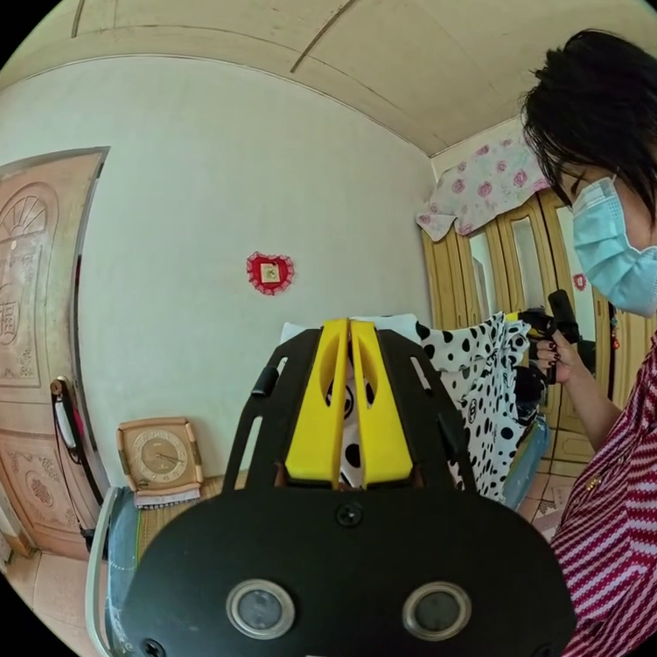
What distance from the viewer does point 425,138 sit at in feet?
6.77

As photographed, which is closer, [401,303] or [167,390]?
[167,390]

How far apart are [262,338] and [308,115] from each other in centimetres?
178.4

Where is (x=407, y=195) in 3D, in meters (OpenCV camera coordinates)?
(0.735, -1.285, 2.096)

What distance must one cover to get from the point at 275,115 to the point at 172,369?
5.929 feet

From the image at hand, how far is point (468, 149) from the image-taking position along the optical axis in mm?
1901

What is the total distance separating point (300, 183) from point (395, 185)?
3.335 ft

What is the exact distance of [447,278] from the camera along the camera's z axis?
2.05 meters

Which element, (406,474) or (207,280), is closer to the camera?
(406,474)

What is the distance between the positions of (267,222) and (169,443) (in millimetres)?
1263

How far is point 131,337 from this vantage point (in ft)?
3.10

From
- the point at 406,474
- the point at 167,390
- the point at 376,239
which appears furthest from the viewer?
the point at 376,239

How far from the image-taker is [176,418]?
0.94m

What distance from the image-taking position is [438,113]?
5.486 ft

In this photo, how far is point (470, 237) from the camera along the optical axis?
1.80 metres

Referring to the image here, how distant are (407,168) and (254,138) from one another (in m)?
1.56

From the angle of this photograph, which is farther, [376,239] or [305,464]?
[376,239]

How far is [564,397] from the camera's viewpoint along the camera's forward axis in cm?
116.9

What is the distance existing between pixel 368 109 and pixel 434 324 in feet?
7.28

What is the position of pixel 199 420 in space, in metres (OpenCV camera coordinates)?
(-0.634, 0.441, 1.073)

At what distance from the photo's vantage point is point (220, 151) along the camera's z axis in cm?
120.8

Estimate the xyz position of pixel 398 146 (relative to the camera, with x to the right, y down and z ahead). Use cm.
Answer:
(68.0, -188.3, 207.0)

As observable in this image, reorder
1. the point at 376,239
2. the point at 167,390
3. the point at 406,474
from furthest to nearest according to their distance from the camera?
the point at 376,239, the point at 167,390, the point at 406,474
